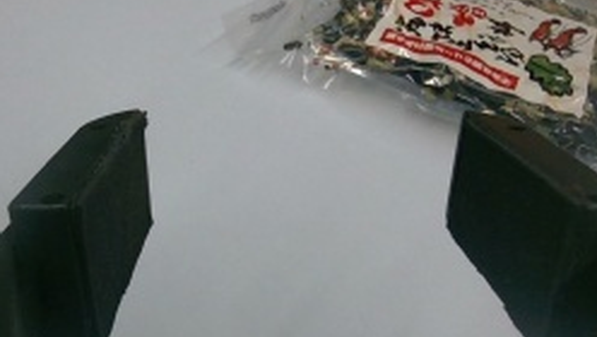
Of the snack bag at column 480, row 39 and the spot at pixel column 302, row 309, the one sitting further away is the snack bag at column 480, row 39.
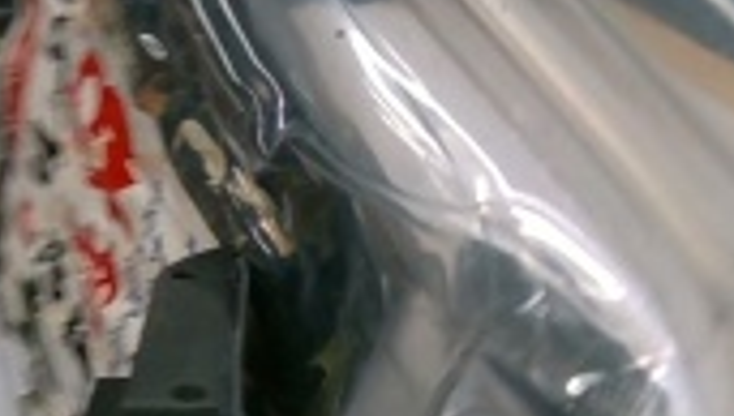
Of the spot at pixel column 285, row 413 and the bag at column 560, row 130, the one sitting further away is the spot at pixel column 285, row 413.
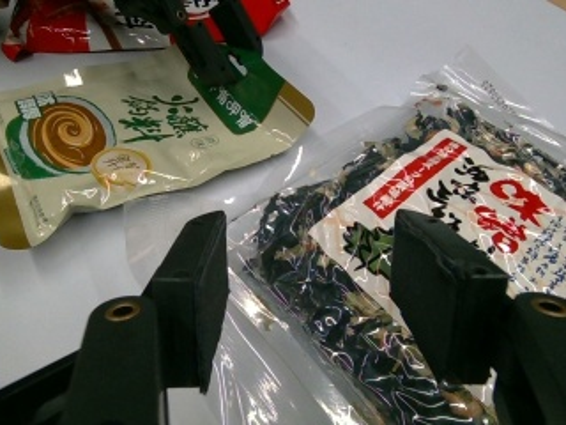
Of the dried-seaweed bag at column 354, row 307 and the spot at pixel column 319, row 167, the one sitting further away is the spot at pixel column 319, row 167.
